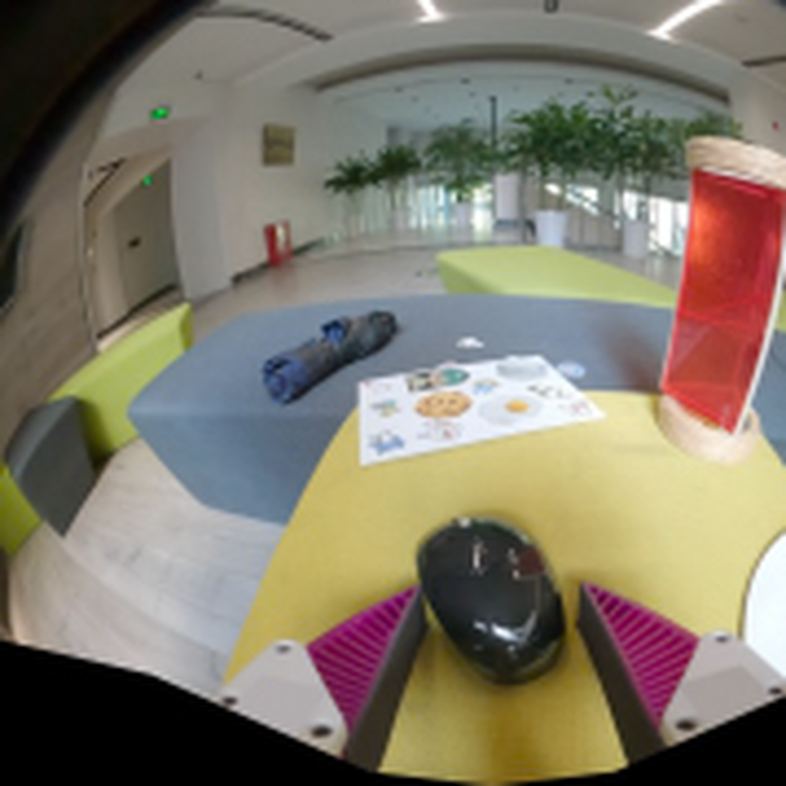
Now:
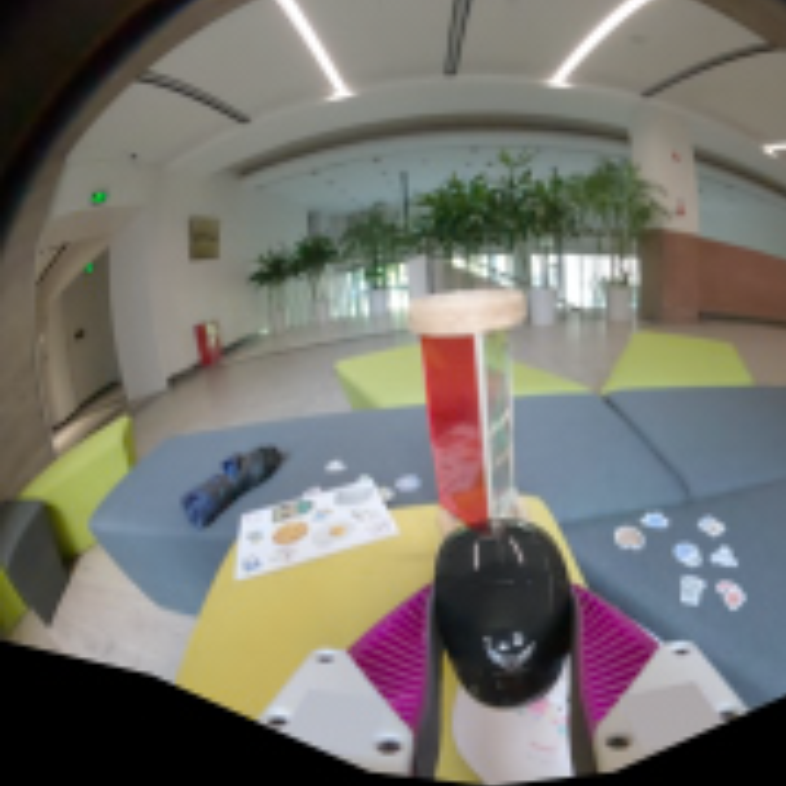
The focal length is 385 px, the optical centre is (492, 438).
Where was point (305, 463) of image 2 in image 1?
[427, 338]
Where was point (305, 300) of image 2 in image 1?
[382, 208]
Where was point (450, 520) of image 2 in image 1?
[679, 410]
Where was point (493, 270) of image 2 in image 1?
[586, 198]
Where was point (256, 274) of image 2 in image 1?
[333, 180]
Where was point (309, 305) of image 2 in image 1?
[387, 212]
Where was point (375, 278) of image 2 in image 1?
[460, 192]
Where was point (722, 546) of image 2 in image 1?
out of view
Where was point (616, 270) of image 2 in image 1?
hidden
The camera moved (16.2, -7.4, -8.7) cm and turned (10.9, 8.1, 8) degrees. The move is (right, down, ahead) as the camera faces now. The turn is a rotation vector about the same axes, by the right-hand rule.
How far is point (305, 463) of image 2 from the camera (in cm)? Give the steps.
Match in image 1: (427, 338)
Lens distortion: too large to triangulate
Estimated depth ≈ 68.5 cm
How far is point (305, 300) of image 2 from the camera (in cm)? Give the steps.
Match in image 1: (382, 208)
Lens distortion: too large to triangulate
Estimated depth ≈ 554.6 cm
